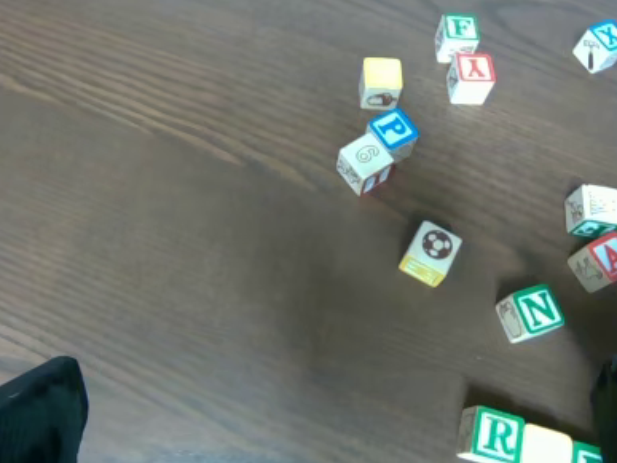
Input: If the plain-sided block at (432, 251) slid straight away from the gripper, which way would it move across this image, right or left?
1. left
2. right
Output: 2
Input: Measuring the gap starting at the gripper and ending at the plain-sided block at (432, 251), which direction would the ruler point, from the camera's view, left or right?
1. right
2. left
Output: 1
